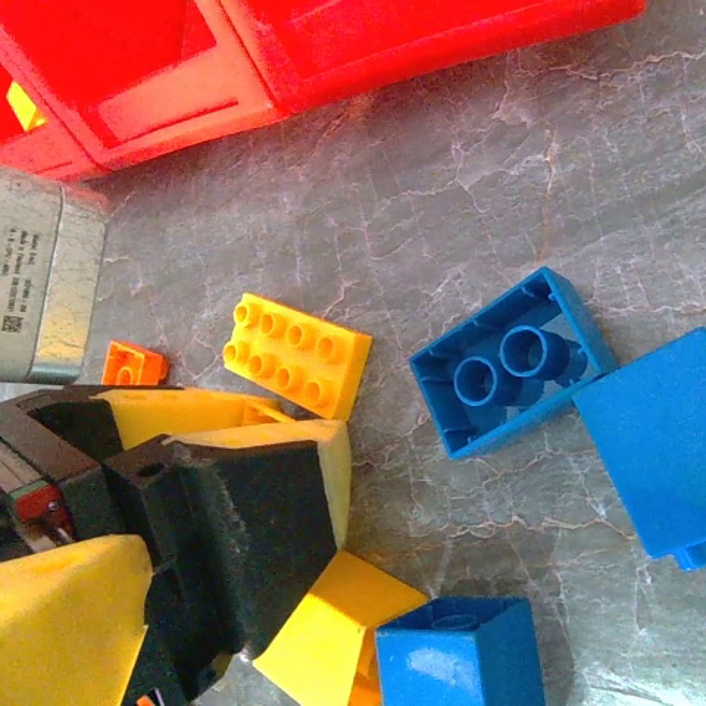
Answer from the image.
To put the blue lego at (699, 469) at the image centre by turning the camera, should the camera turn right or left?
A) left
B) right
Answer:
B) right
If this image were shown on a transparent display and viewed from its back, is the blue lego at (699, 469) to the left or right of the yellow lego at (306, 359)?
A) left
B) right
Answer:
A) left
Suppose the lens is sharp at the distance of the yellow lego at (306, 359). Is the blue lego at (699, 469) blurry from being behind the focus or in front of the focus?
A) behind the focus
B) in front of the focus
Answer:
B) in front of the focus
